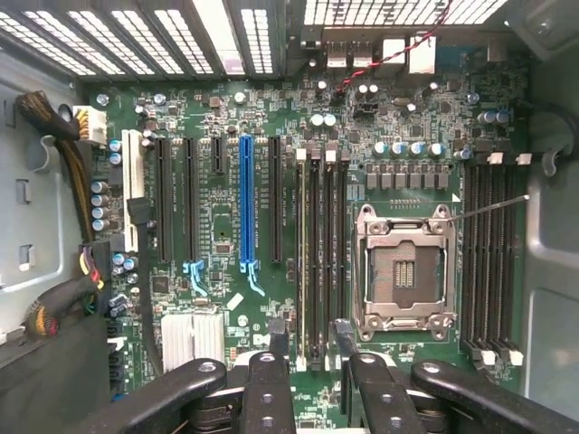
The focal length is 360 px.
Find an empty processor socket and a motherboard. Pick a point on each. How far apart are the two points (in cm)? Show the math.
Empty processor socket: pixel (404, 270), depth ≈ 26.8 cm
Motherboard: pixel (218, 226), depth ≈ 26.8 cm
Offset in the image plane ≈ 14.4 cm
Depth offset = 26.8 - 26.8 = 0.0 cm
Straight-line distance = √(offset in the image plane² + depth offset²) = √(14.4² + 0.0²) = 14.4 cm
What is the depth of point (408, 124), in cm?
26.3
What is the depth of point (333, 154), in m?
0.245
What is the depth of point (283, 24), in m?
0.186
